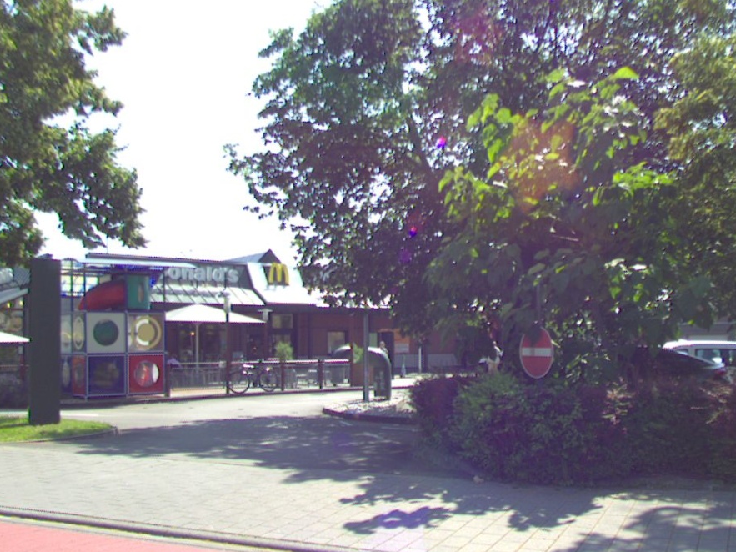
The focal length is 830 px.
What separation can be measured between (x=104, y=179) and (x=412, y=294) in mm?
6785

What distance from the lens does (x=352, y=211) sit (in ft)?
57.9

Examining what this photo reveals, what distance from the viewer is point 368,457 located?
1138 centimetres

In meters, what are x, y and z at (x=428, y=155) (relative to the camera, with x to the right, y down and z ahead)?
(1.33, -2.57, 18.45)

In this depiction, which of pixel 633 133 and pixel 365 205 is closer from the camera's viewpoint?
pixel 633 133

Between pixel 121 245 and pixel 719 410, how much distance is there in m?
12.9

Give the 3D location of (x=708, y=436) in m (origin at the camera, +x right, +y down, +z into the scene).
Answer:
(3.37, 1.55, 8.17)

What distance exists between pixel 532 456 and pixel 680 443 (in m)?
1.57

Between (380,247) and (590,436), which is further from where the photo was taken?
(380,247)

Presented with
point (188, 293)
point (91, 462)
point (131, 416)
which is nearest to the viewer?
point (91, 462)

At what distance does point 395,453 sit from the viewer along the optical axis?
1190 cm

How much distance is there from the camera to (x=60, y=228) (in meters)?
17.0

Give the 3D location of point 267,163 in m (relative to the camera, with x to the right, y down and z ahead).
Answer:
(-2.11, -2.31, 17.78)

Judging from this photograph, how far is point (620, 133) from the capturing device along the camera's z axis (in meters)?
9.62

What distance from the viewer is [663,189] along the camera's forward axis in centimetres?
1099

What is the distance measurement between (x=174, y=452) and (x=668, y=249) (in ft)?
26.1

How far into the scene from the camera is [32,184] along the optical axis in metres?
16.8

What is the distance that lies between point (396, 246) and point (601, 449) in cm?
943

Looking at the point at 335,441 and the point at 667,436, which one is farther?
the point at 335,441

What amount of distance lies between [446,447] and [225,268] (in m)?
29.7

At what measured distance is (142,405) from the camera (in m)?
23.9

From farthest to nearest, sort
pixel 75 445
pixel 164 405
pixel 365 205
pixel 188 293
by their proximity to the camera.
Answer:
pixel 188 293 → pixel 164 405 → pixel 365 205 → pixel 75 445

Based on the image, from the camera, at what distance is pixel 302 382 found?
104ft
